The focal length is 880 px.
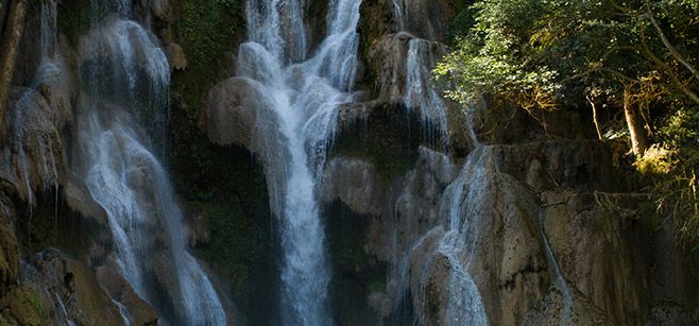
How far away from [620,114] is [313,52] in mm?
8274

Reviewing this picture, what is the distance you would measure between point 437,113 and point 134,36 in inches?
301

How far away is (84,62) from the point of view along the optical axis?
800 inches

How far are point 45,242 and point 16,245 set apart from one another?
2.35m

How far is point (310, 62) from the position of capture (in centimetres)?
2380

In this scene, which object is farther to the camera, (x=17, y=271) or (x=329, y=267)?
(x=329, y=267)

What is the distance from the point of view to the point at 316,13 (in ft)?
82.0

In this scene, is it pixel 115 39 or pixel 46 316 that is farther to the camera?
pixel 115 39

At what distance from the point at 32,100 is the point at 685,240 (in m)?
13.0

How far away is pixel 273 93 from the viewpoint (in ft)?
73.8

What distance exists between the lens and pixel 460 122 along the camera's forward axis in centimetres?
2088

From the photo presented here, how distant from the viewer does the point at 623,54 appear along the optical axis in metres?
18.1

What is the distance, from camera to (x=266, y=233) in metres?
20.5

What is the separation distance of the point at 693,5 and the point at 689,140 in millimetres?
3416

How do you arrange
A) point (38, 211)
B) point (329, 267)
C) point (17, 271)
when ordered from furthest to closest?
point (329, 267) → point (38, 211) → point (17, 271)

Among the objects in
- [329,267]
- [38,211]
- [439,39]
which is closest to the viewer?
[38,211]

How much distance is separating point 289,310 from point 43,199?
6.11 meters

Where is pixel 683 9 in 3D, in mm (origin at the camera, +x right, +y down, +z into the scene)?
(5702, -2660, 15661)

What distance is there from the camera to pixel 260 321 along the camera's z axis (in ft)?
64.0

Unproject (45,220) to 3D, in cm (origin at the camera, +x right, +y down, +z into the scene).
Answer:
(-594, 113, 1672)

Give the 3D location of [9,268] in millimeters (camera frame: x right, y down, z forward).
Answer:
(-5477, 1707, 13741)

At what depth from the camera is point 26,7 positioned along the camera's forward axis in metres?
15.1
